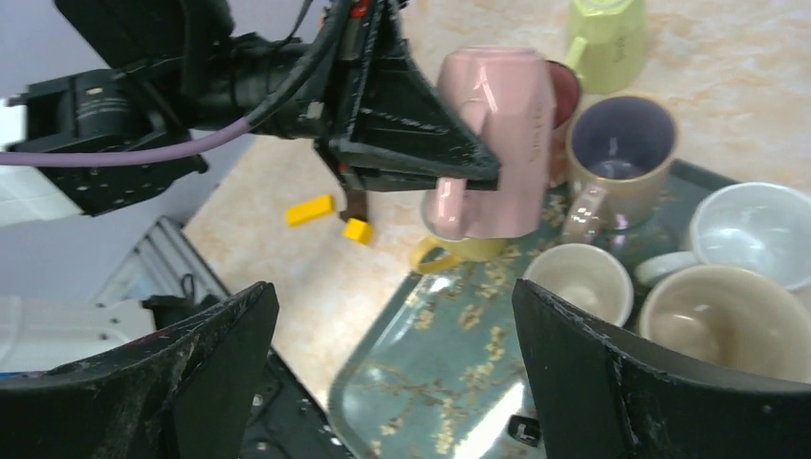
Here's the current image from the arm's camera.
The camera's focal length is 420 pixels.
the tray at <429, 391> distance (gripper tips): 0.335 m.
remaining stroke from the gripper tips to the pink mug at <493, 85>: 0.126 m.
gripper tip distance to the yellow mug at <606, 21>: 0.403 m.
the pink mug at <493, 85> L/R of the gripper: Right.
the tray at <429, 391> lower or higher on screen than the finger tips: Lower.
